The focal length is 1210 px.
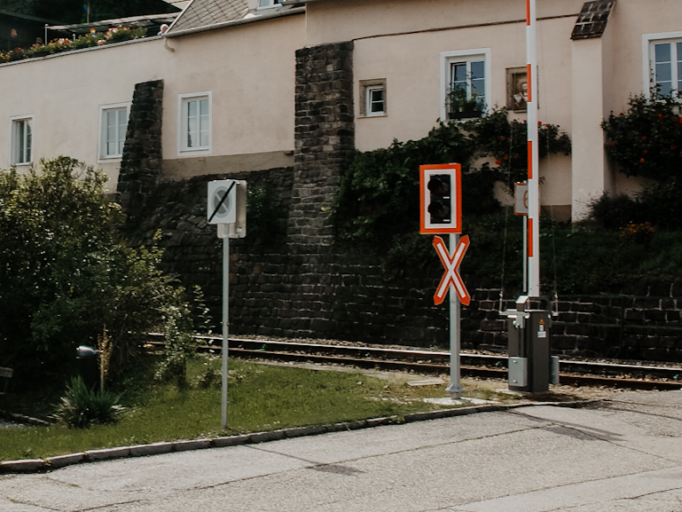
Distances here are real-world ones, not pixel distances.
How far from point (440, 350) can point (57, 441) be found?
39.3 feet

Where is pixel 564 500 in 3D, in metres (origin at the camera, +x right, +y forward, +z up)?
(1.71, 9.97, -1.90)

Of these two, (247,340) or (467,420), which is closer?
(467,420)

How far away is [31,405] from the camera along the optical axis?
58.6 ft

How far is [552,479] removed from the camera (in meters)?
10.9

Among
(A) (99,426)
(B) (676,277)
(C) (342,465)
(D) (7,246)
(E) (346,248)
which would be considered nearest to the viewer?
(C) (342,465)

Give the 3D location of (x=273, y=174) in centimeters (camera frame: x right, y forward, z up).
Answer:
(-164, 2912, 197)

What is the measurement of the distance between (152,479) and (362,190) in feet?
53.1

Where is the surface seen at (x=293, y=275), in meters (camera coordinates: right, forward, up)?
(-1.08, 27.20, -0.43)

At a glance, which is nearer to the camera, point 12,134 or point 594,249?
point 594,249

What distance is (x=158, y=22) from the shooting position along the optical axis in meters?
33.9

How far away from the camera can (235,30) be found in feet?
100

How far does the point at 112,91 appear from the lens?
33.0 meters

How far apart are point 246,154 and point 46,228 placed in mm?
11728

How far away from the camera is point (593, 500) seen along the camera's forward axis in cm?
990

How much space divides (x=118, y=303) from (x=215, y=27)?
14.1 meters

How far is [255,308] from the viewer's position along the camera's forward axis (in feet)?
89.9

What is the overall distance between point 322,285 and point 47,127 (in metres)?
12.1

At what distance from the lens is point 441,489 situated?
10479 millimetres

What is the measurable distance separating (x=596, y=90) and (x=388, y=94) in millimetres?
4746

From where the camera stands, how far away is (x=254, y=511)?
31.3 ft

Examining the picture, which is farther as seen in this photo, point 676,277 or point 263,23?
point 263,23

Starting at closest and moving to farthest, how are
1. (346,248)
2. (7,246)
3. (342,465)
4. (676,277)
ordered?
(342,465), (7,246), (676,277), (346,248)
